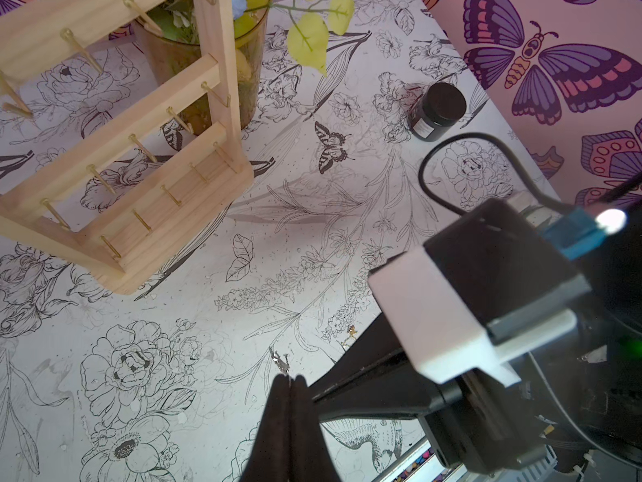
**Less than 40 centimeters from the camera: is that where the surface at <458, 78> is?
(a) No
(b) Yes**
(a)

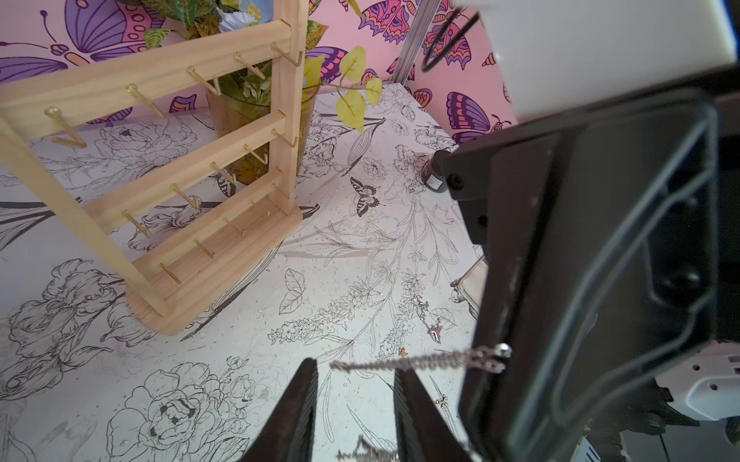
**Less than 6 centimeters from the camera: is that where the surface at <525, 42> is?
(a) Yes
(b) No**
(b)

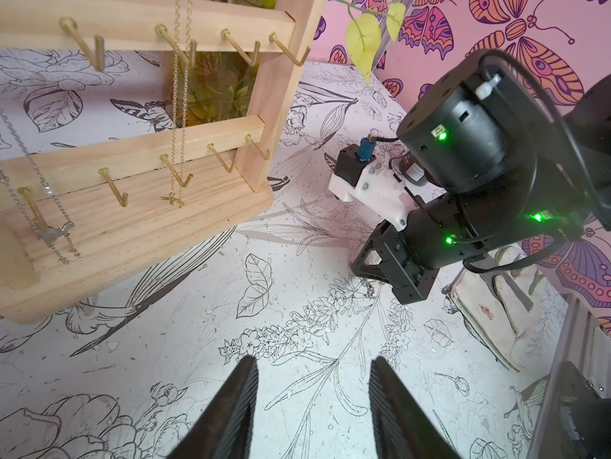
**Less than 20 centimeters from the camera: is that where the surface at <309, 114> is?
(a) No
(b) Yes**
(a)

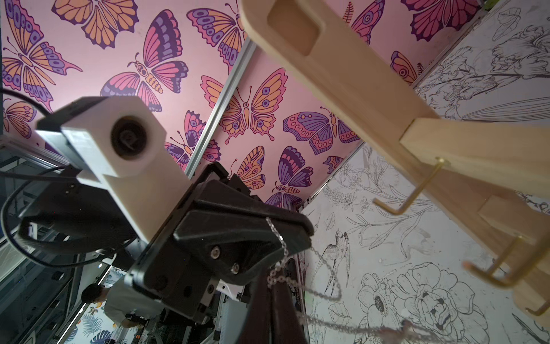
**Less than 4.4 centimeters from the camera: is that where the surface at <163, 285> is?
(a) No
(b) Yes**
(a)

